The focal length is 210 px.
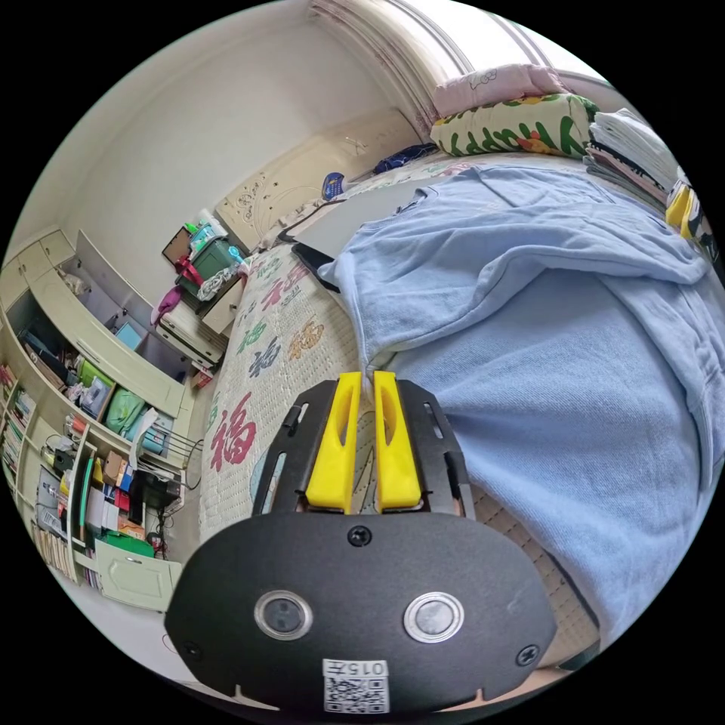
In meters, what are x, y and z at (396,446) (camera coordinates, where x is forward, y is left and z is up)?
(0.077, -0.012, -0.029)

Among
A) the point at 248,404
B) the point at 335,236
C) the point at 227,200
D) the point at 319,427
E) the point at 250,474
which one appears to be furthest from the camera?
the point at 227,200

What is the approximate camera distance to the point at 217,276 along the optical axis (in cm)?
135.0

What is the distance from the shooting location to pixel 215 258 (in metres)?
1.351

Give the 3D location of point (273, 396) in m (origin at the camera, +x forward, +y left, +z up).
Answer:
(0.280, 0.130, -0.038)

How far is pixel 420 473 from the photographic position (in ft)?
0.222

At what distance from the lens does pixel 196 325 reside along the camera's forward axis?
5.290 ft

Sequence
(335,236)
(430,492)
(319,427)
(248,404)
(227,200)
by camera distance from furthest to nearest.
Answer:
(227,200) > (335,236) > (248,404) > (319,427) > (430,492)

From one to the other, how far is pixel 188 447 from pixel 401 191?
2.402 m

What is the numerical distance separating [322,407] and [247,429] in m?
0.242

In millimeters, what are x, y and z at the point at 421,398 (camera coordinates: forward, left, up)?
(99, -27, -14)

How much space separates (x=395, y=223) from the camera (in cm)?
35.1

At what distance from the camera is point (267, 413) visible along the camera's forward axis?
268 mm

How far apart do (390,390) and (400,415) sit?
0.018 m

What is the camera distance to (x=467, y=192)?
323 millimetres

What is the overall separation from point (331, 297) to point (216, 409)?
0.317m

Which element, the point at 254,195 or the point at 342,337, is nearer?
the point at 342,337

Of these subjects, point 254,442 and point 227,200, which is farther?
point 227,200

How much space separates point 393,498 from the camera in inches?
2.39

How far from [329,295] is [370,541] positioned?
1.134ft

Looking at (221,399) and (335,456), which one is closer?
(335,456)

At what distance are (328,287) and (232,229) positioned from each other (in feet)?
6.635

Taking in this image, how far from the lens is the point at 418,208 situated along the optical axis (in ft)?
1.180
